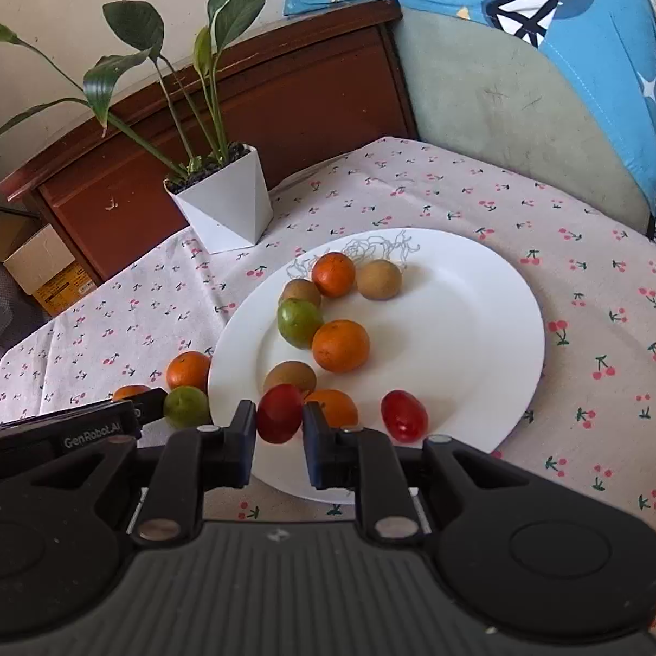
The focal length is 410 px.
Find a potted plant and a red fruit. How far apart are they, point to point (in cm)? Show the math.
Potted plant: pixel (220, 192), depth ≈ 34.5 cm
Red fruit: pixel (404, 415), depth ≈ 17.4 cm
Difference across the image ≈ 18.9 cm
Depth difference = 34.5 - 17.4 = 17.1 cm
Straight-line distance = √(difference across the image² + depth difference²) = √(18.9² + 17.1²) = 25.5 cm
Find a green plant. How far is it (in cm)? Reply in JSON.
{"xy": [136, 28], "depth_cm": 30.8}
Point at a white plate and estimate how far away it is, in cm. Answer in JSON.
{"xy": [461, 336], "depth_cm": 21.3}
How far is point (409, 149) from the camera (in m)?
0.410
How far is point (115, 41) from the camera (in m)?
0.593
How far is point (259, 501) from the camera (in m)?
0.194
